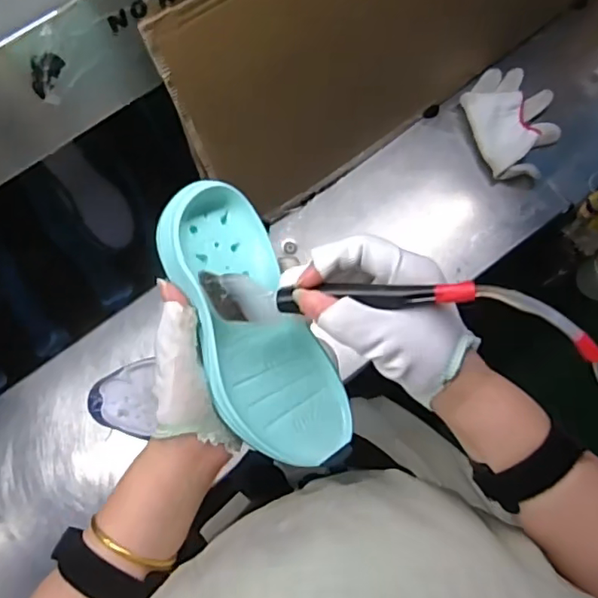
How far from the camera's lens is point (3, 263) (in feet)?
2.364

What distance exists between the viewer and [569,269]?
813mm

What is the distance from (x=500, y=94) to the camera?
0.695m

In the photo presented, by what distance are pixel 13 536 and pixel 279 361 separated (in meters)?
0.445

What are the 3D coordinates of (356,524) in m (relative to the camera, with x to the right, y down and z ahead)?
(0.033, 0.126, 0.312)

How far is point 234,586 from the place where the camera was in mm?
275

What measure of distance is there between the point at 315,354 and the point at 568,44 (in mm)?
711

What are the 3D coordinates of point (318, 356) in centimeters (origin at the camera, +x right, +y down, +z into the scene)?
(1.5, 4.0, 39.2)

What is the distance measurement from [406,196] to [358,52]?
189mm

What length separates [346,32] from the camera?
1.914ft

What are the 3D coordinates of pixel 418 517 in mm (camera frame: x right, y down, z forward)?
(69, 123, 314)

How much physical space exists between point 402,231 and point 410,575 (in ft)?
1.602

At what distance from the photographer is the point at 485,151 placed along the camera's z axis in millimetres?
692

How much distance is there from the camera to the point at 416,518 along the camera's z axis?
0.311m

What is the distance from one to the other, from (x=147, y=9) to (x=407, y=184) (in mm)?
452

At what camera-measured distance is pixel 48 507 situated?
0.632 meters

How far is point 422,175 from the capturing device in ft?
2.333
